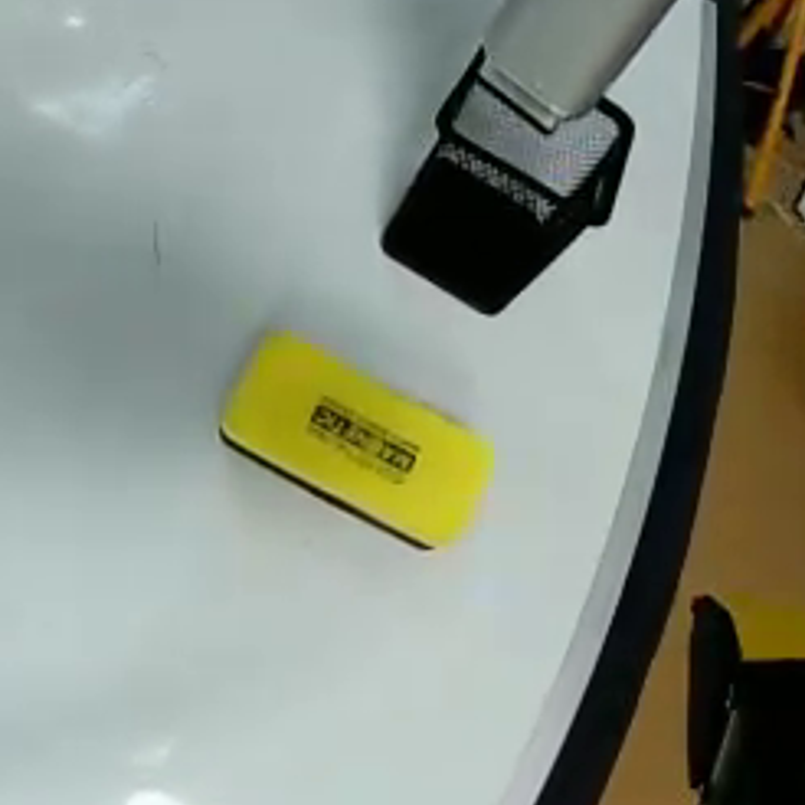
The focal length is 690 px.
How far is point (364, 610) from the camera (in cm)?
26.8
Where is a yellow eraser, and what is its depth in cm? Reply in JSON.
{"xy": [325, 423], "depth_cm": 27.6}
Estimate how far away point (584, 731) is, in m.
0.257
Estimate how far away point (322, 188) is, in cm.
35.3
